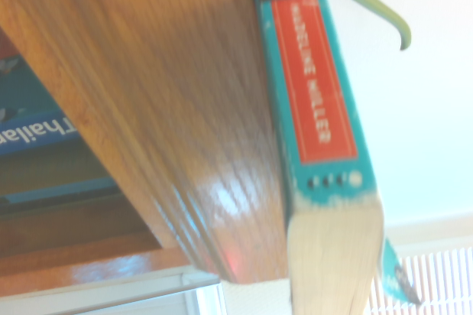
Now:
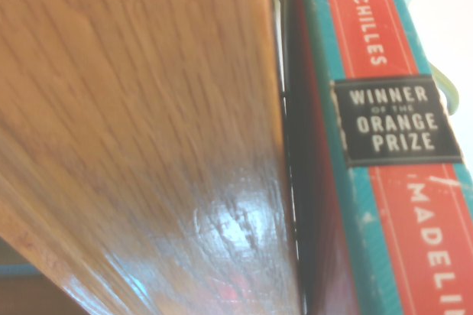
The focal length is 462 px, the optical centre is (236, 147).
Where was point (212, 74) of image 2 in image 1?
out of view
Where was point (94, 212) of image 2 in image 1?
[141, 61]
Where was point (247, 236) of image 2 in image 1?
[240, 72]
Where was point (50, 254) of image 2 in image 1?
[101, 127]
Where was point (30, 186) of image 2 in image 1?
[100, 45]
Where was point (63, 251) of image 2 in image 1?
[113, 117]
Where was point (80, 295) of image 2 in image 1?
[120, 175]
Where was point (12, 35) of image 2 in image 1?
out of view
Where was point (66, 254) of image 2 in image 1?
[115, 119]
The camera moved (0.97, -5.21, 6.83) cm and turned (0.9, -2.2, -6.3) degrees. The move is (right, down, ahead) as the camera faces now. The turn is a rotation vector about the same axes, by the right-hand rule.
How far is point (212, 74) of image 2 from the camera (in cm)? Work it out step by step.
Match in image 1: out of view, so can't triangulate
Depth ≈ 7.9 cm
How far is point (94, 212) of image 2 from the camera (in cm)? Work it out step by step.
Match in image 1: (141, 61)
Lens distortion: small
With the camera's turn undone = (141, 61) rotated by (-0.9, 2.2, 6.3) degrees = (169, 60)
Disparity in y = 60 - 212 = -152 px
Pixels from centre = 60 - 147 = -87 px
Depth = (focal length * move down - pixels from centre * move ahead) / disparity = (462 * (-5.21) - (-87) * 6.83) / (-152) = (-2407.02 - (-594.21)) / (-152) = -1812.81 / (-152) = 11.9 cm
